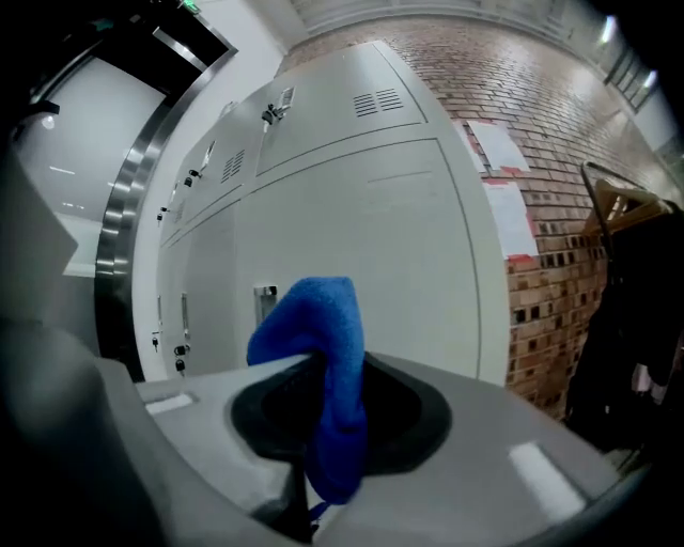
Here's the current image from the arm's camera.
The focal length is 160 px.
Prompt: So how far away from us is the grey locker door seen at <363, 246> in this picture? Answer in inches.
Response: The depth is 6.1 in.

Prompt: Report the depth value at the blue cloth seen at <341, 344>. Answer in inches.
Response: Depth: 3.5 in.

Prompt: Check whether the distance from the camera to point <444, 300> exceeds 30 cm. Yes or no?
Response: no

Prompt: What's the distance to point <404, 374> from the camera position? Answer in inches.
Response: Roughly 2.8 in.

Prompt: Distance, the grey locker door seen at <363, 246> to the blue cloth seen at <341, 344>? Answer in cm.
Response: It comes to 9.6 cm.

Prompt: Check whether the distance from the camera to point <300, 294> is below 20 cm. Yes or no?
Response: yes

